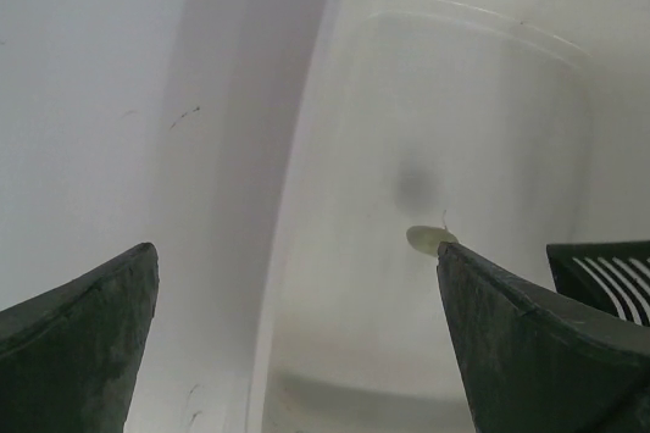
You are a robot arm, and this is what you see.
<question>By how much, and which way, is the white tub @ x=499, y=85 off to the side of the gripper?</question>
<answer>right 153 millimeters</answer>
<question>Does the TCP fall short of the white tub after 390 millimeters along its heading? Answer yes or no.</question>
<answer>no</answer>
